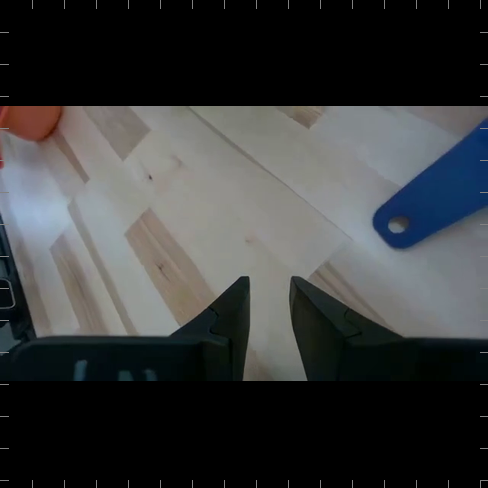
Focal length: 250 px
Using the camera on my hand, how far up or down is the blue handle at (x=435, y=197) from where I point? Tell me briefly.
Looks like 34 mm up.

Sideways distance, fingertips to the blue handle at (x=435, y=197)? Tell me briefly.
About 89 mm to the right.

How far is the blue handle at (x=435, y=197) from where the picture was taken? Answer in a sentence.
That's 130 mm.

